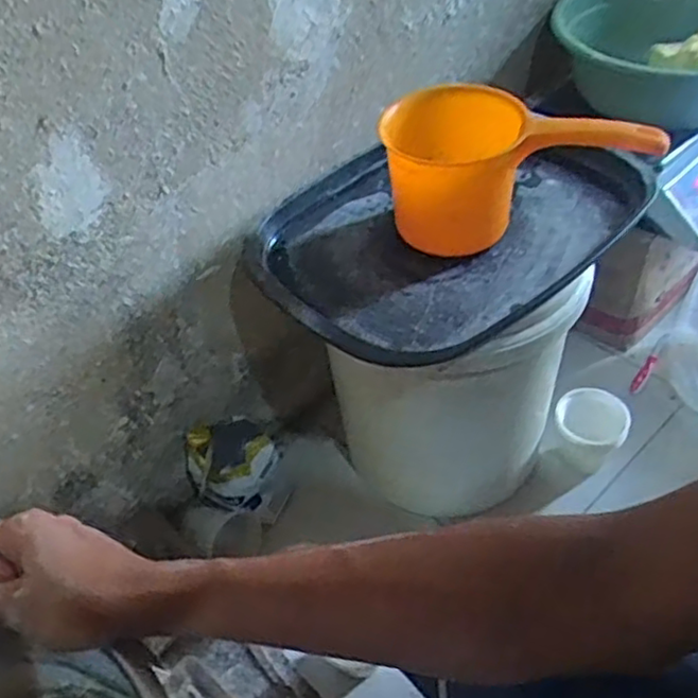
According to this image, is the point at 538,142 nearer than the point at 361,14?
Yes

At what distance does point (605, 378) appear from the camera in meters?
1.160

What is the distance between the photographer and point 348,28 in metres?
0.819

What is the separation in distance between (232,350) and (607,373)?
60.1 cm

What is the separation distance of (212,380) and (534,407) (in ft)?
1.271

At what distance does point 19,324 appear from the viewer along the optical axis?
0.677 m

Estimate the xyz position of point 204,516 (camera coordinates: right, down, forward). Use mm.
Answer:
(-181, 209, 923)

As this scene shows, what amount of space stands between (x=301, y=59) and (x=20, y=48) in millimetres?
296

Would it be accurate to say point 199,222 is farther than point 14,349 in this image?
Yes

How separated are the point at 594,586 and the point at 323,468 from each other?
678 millimetres

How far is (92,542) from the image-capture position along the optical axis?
1.371 ft

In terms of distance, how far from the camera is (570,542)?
0.359m

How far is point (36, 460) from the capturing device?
0.768m

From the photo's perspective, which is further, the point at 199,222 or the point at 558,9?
the point at 558,9

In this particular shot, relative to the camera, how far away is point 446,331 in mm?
674

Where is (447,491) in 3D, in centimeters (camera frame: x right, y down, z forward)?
(12.3, 17.9, 92.8)

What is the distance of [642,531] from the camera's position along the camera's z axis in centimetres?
35.6

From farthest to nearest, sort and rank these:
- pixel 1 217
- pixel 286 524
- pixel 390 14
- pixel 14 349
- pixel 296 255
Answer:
pixel 286 524 → pixel 390 14 → pixel 296 255 → pixel 14 349 → pixel 1 217

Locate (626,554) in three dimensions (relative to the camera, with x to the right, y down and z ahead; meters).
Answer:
(0.132, 0.097, 0.350)

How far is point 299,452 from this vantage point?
99.8cm

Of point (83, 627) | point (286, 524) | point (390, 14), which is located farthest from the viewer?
point (286, 524)

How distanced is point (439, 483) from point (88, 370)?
1.427 feet

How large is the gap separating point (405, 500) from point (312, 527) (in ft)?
0.427
